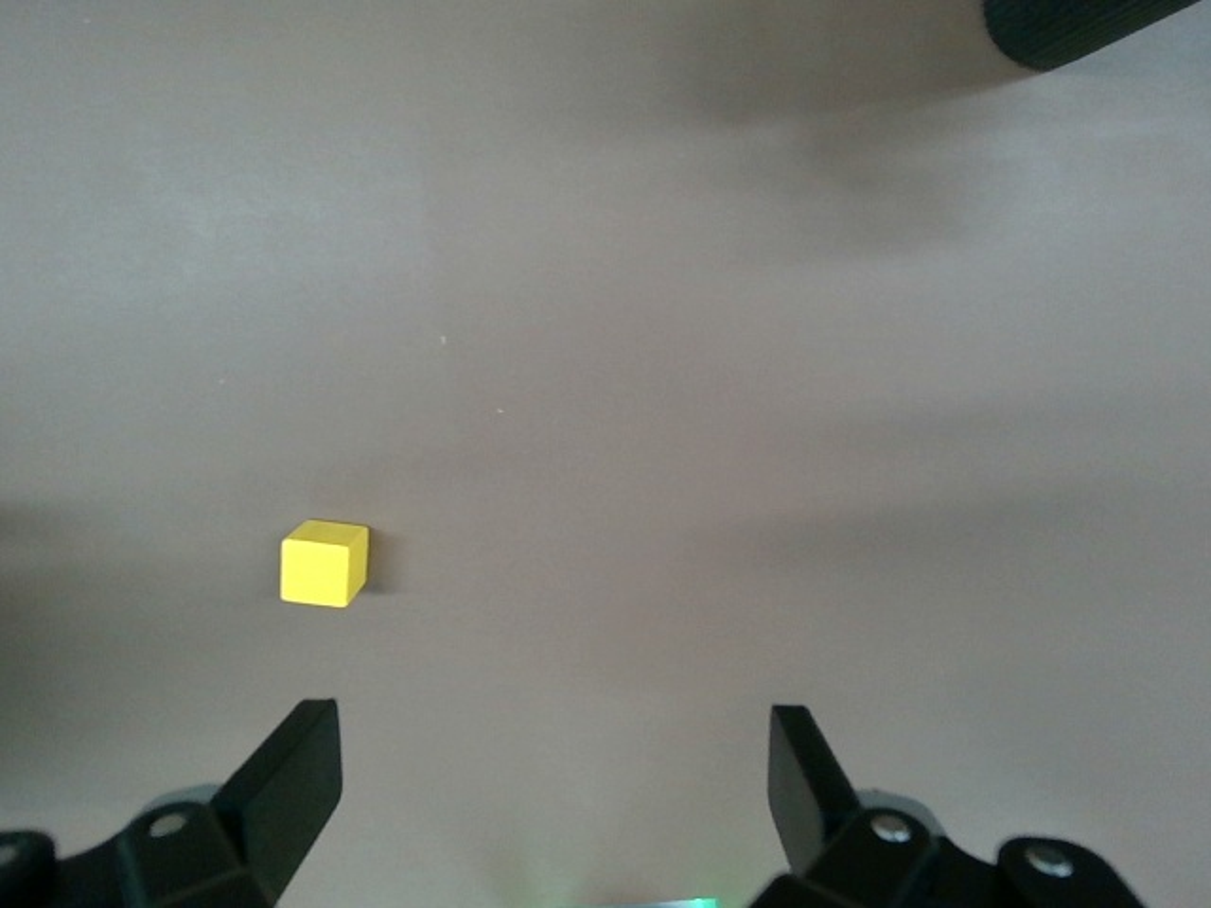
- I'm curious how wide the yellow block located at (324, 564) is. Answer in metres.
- 0.064 m
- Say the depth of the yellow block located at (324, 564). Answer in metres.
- 0.538 m
